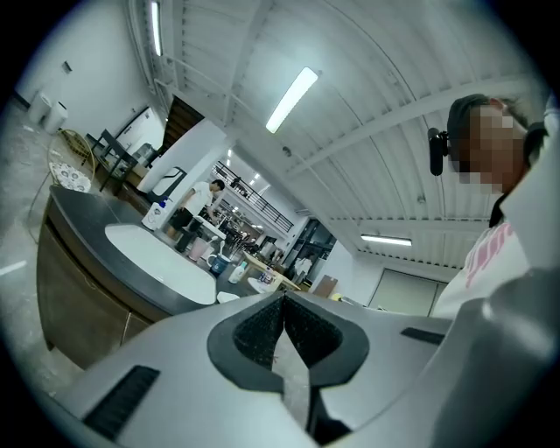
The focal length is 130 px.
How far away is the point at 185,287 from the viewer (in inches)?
12.98

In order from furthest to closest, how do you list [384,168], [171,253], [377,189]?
1. [377,189]
2. [384,168]
3. [171,253]

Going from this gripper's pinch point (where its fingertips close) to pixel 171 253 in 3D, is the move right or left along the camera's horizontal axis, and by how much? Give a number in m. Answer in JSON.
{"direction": "left", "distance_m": 0.465}

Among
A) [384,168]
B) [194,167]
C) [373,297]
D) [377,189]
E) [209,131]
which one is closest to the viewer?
[384,168]

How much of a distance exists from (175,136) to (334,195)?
184.29 inches

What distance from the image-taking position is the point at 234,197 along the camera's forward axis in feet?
15.234

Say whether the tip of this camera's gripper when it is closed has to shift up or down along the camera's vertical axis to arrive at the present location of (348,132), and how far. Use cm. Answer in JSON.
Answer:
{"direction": "up", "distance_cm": 132.0}

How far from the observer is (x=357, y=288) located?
3648mm

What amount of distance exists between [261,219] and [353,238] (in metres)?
3.238

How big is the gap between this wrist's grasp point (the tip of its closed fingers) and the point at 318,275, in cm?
528.5

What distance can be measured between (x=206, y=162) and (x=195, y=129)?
1.065 metres

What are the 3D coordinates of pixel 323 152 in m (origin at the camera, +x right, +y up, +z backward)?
(0.643, 1.146, -1.848)

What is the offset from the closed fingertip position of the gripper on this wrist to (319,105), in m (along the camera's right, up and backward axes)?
(0.487, 1.634, -1.221)

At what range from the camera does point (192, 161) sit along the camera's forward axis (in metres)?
2.496

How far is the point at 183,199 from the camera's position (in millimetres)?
2196

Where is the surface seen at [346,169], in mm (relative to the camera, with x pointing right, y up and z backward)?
(1099, 966, -2001)

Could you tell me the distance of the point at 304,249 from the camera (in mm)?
5337

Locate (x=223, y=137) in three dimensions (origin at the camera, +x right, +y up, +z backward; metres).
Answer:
(-1.368, 2.084, -2.617)

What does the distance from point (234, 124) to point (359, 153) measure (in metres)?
2.667

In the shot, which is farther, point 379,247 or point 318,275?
point 318,275

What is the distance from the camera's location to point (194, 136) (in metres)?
2.339

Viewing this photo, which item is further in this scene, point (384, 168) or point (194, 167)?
point (194, 167)

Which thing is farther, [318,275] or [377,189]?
[318,275]

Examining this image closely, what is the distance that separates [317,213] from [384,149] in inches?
91.60

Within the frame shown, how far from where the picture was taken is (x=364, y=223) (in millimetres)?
2851

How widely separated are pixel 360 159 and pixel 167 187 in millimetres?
3704

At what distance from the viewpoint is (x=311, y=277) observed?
4966mm
